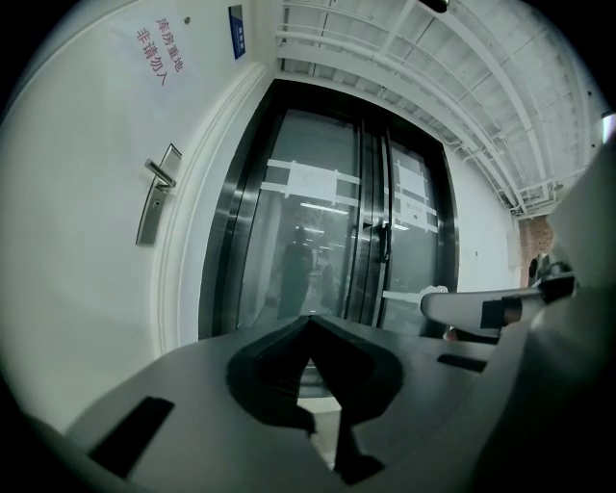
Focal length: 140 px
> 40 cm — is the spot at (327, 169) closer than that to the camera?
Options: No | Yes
No
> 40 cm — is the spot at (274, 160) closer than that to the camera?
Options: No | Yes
No
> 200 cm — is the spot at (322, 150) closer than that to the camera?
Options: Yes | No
Yes
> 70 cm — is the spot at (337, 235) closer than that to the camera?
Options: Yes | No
No
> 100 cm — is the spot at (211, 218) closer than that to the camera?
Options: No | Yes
Yes
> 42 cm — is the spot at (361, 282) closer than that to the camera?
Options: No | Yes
No
